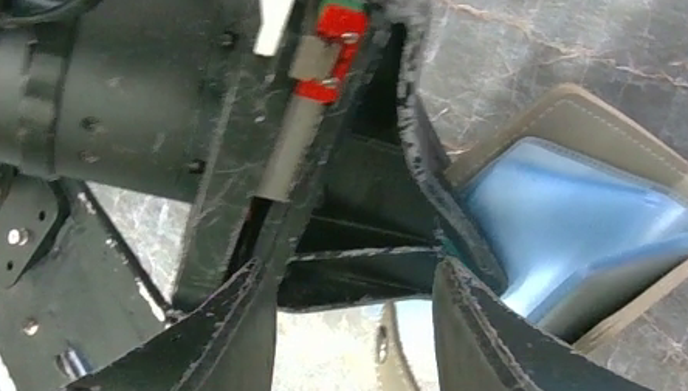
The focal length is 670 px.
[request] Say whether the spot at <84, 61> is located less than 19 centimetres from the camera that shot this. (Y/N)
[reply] Y
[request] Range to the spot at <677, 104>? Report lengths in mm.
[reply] 226
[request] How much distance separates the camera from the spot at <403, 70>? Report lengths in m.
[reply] 0.135
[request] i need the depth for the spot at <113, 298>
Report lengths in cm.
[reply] 36.4
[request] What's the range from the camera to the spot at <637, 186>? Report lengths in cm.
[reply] 18.1
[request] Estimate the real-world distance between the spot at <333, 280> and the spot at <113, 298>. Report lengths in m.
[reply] 0.213
